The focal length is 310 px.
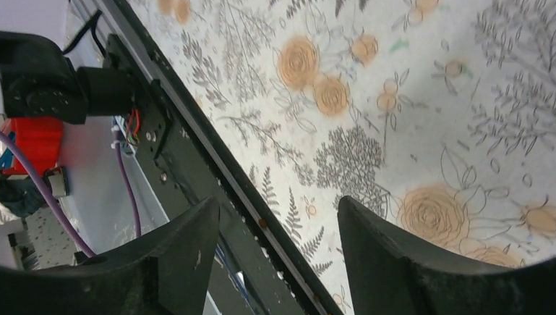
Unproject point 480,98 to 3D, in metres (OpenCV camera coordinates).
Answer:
(0.109, -0.032, 0.167)

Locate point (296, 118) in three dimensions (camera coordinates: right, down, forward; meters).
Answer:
(0.015, -0.031, 0.253)

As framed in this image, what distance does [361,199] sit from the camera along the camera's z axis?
221 mm

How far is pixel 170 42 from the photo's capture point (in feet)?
1.197

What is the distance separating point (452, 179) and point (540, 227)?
1.80 inches

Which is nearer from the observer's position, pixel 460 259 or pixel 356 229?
pixel 460 259

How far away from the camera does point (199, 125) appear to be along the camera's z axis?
360 millimetres

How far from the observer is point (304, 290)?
0.918 ft

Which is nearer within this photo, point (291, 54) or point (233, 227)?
point (291, 54)

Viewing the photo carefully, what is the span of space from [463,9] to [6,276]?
0.683 ft

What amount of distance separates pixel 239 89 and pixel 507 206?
22.3 centimetres

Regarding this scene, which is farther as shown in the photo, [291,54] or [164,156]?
[164,156]

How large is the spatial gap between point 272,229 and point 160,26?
274 mm

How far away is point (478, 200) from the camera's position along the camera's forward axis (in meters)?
0.172

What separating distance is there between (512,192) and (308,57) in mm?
157

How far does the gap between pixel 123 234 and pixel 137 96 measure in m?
0.254

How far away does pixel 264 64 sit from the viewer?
269 mm

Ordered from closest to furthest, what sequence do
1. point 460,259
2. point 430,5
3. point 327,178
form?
1. point 460,259
2. point 430,5
3. point 327,178

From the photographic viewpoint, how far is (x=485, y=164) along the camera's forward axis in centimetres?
16.8

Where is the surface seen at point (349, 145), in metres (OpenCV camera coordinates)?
(0.051, -0.008, 0.223)

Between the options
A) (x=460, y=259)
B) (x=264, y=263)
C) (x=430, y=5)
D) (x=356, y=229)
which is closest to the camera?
(x=460, y=259)

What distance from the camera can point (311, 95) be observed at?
24.0cm

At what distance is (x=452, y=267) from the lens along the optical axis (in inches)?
2.53
